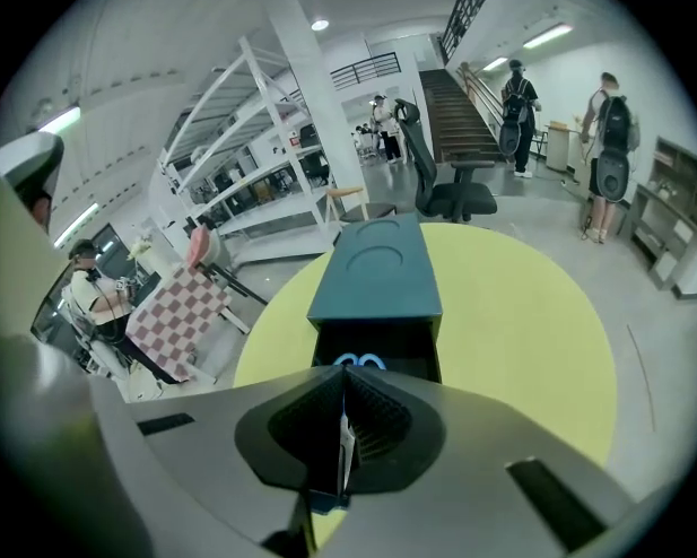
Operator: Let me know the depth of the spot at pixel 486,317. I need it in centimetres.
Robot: 19 centimetres or so.
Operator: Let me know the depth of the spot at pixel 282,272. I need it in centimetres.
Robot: 177 centimetres or so.
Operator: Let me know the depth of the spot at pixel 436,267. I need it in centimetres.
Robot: 29 centimetres or so.
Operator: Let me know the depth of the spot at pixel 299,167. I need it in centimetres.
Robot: 107 centimetres or so.
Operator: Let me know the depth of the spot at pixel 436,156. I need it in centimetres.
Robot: 235 centimetres or so.
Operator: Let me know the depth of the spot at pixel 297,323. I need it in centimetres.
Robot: 27 centimetres or so.
